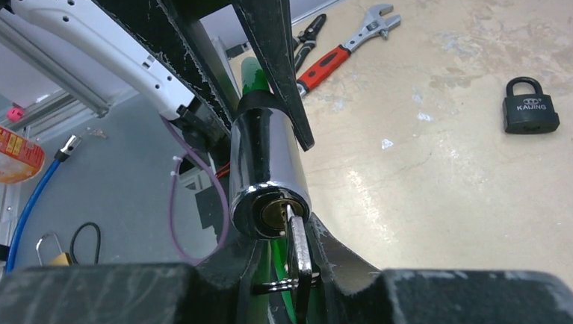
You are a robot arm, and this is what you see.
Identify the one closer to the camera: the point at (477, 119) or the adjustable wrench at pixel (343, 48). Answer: The point at (477, 119).
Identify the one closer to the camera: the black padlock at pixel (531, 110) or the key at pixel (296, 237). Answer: The key.
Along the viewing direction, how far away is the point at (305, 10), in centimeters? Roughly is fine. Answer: It's about 71 centimeters away.
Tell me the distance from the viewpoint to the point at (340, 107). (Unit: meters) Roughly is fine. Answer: Maybe 0.53 meters.
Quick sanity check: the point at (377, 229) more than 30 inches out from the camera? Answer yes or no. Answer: no
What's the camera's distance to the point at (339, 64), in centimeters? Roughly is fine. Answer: That's 57 centimeters.
